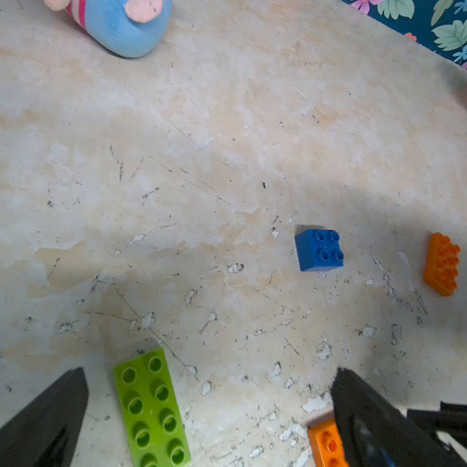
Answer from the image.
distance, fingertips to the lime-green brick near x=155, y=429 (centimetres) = 9
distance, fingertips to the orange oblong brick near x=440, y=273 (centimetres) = 31
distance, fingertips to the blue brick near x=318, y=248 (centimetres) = 16
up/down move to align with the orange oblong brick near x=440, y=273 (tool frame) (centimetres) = 7 down
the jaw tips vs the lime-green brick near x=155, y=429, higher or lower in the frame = higher
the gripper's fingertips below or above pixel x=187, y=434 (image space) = above
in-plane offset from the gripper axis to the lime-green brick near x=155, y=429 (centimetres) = 3 left and 8 down
